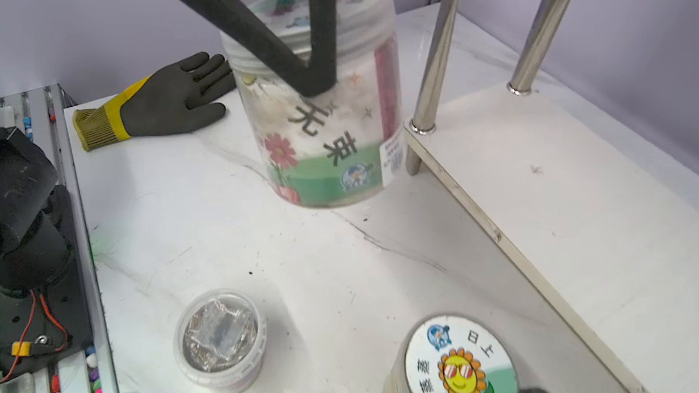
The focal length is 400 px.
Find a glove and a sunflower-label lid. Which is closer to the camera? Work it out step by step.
Glove: pixel (165, 104), depth ≈ 54.0 cm
Sunflower-label lid: pixel (461, 378), depth ≈ 26.7 cm
Comparison: 26.7 < 54.0
Closer to the camera: sunflower-label lid
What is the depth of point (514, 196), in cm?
39.9
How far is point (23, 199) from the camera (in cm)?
31.5
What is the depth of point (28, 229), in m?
0.34
